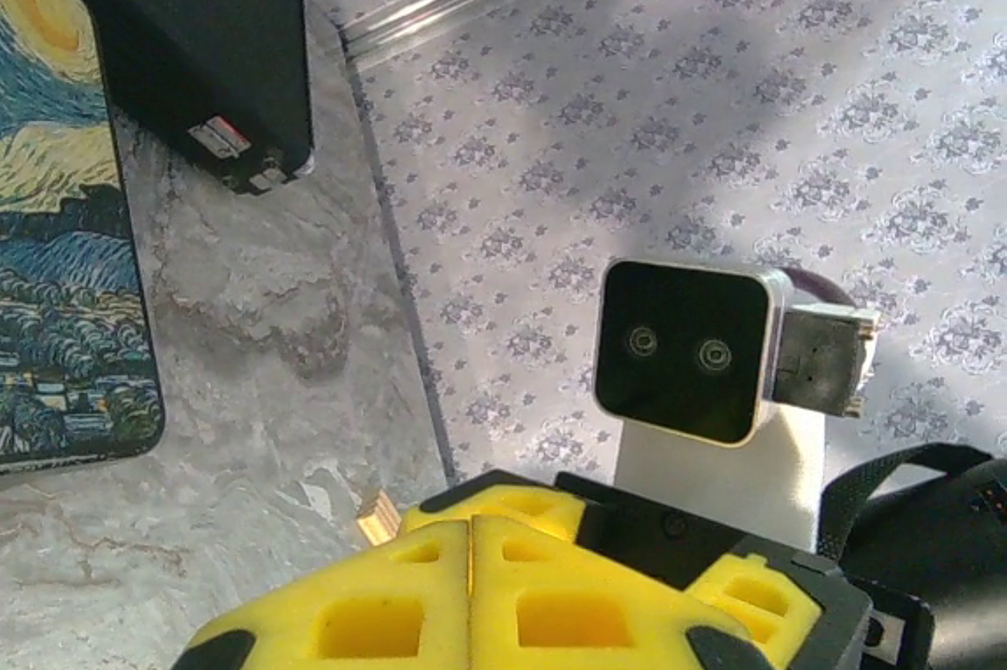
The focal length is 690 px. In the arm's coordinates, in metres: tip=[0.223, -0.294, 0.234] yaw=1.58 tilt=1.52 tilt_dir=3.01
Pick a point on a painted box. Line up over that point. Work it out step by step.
Painted box: pixel (18, 349)
Where the gripper would land: left of the picture
Gap right in the picture ≈ -0.007 m, ignoring height (the point only appears right of the landing spot because of the viewpoint)
Gap up in the picture ≈ 0.092 m
Picture right, in the arm's axes = (cos(yaw), sin(yaw)) = (cos(1.58), sin(1.58)) = (-0.009, 1.000)
Picture up, in the arm's axes = (-sin(yaw), cos(yaw)) = (-1.000, -0.009)
Move = gap right · picture right + gap up · picture up = -0.007 · (-0.009, 1.000) + 0.092 · (-1.000, -0.009) = (-0.092, -0.008) m
New position = tip + move = (0.223, -0.294) + (-0.092, -0.008) = (0.131, -0.302) m
Length of the move = √((-0.092)² + (-0.008)²) = 0.092 m
Lined up before the move (within 0.02 m)? 0.092 ≥ 0.02, so no
